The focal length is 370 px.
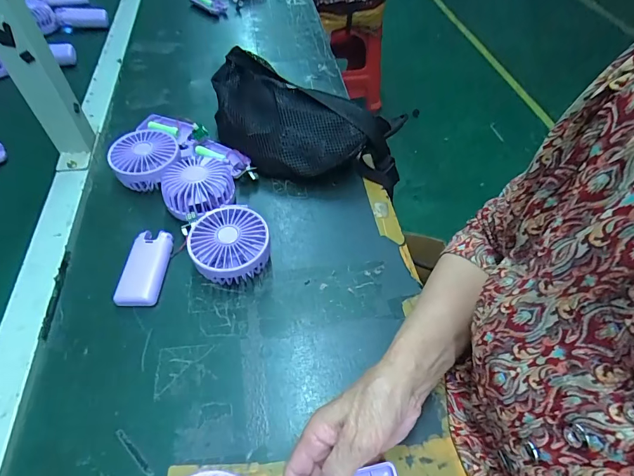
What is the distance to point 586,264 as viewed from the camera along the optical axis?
21.5 cm

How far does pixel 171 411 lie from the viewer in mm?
329

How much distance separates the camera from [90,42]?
80.5cm

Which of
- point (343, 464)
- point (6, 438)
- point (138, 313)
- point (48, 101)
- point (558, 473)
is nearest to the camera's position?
point (558, 473)

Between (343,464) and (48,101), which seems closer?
(343,464)

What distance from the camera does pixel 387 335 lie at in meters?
0.38

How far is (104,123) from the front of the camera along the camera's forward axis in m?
0.57

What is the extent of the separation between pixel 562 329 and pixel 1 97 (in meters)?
0.94

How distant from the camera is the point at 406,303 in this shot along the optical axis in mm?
399

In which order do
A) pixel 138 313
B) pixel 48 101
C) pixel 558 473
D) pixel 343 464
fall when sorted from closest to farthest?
pixel 558 473 < pixel 343 464 < pixel 138 313 < pixel 48 101

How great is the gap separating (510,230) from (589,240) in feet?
0.33

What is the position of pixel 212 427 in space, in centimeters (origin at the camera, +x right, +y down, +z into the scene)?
(-9.2, 16.8, 32.3)

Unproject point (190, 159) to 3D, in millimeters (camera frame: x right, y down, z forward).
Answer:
(-167, -103, 482)

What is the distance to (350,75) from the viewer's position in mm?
1722

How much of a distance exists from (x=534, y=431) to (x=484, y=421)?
0.07m

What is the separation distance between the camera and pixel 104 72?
66.1 cm

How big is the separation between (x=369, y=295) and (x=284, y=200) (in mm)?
175

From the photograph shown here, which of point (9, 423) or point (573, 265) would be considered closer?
point (573, 265)

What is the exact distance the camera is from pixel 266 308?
0.39 meters

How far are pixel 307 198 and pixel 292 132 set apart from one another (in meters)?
0.09

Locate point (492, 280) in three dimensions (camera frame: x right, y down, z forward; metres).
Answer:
(0.144, 0.035, 0.300)

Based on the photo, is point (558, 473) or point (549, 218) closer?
point (558, 473)

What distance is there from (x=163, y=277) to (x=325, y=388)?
213 millimetres
